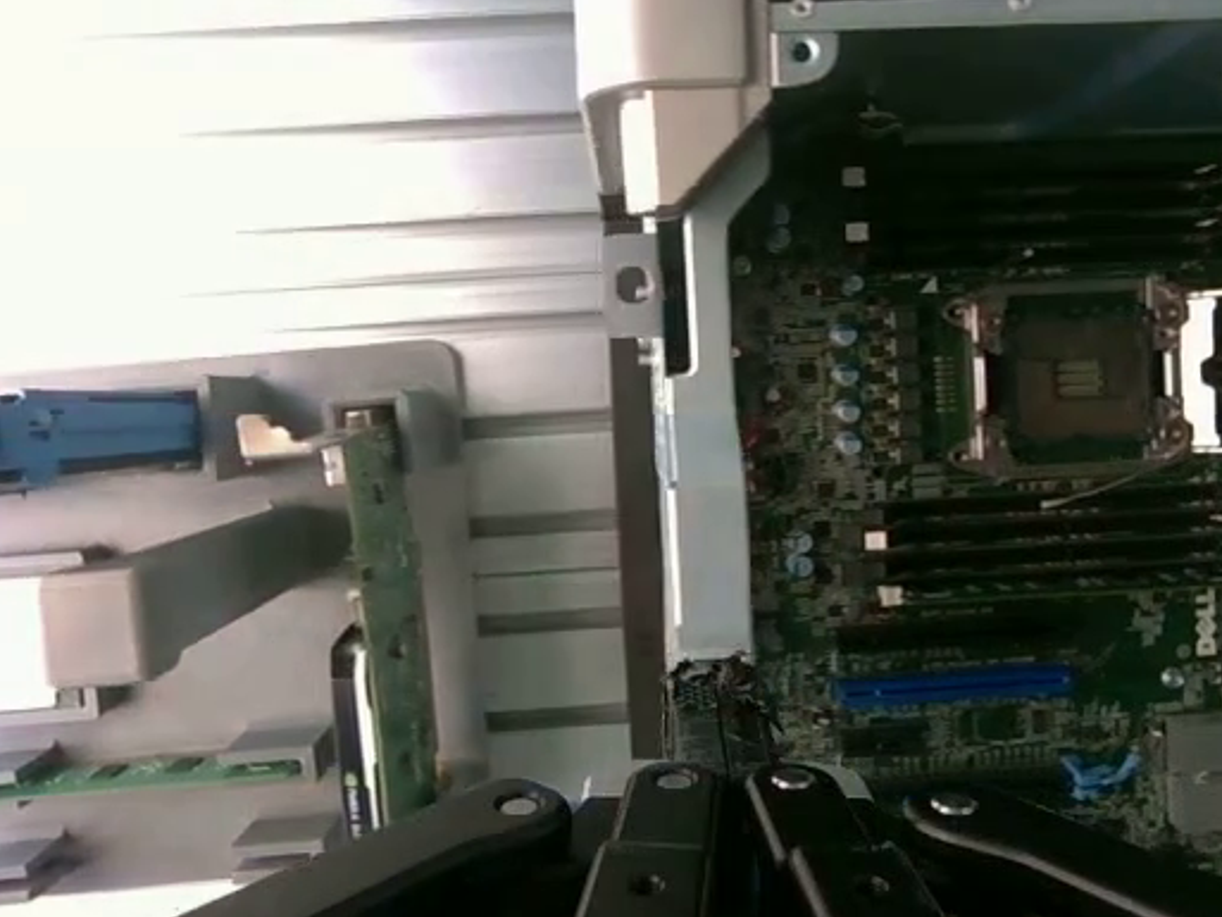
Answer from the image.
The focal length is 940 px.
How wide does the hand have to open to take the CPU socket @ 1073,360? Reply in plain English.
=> Approximately 8.1 centimeters.
